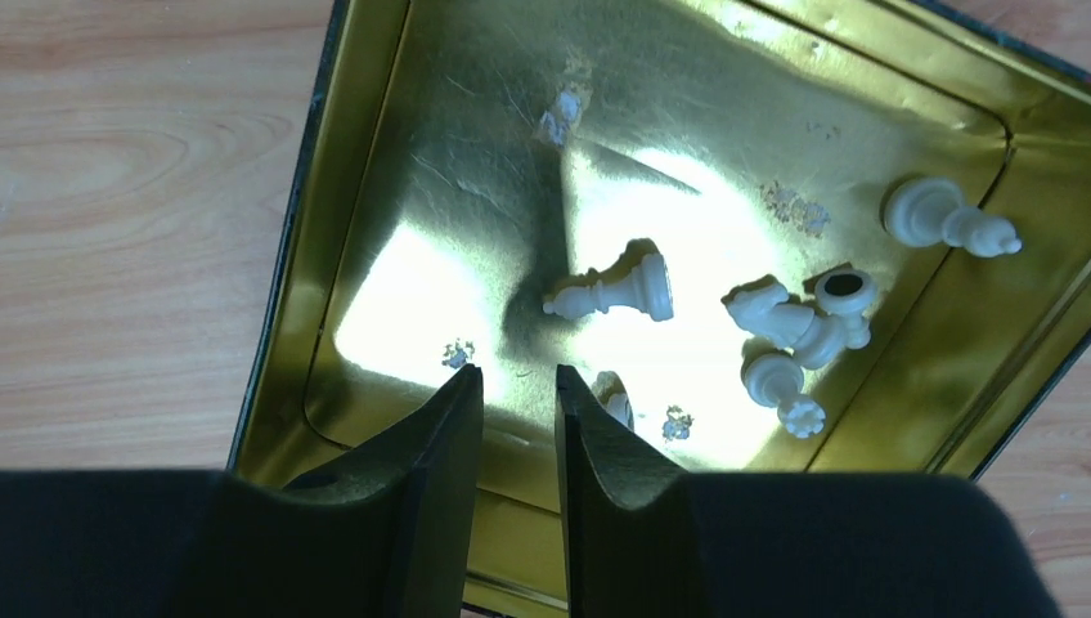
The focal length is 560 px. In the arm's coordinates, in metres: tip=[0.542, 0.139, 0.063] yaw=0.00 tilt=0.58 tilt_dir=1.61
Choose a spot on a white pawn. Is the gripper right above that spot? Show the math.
White pawn: at (929, 218)
Where the gripper would land: (524, 342)
Error right in the image ≈ 0.110 m
Error up in the image ≈ 0.042 m
Image right, in the arm's axes = (cos(yaw), sin(yaw)) = (cos(0.00), sin(0.00)) = (1.000, 0.000)
Image up, in the arm's axes = (-sin(yaw), cos(yaw)) = (0.000, 1.000)
Move = error right · image right + error up · image up = 0.110 · (1.000, 0.000) + 0.042 · (0.000, 1.000) = (0.110, 0.042) m
New position = tip + move = (0.542, 0.139) + (0.110, 0.042) = (0.652, 0.181) m
Length of the move = √(0.110² + 0.042²) = 0.118 m
Lined up (within 0.02 m)? 0.118 ≥ 0.02, so no
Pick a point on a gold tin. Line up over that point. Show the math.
Gold tin: at (763, 99)
Where the gripper would land: (524, 342)
Error right in the image ≈ 0.066 m
Error up in the image ≈ 0.072 m
Image right, in the arm's axes = (cos(yaw), sin(yaw)) = (cos(0.00), sin(0.00)) = (1.000, 0.000)
Image up, in the arm's axes = (-sin(yaw), cos(yaw)) = (0.000, 1.000)
Move = error right · image right + error up · image up = 0.066 · (1.000, 0.000) + 0.072 · (0.000, 1.000) = (0.066, 0.072) m
New position = tip + move = (0.542, 0.139) + (0.066, 0.072) = (0.608, 0.211) m
Length of the move = √(0.066² + 0.072²) = 0.098 m
Lined up to begin with (within 0.02 m)? 0.098 ≥ 0.02, so no
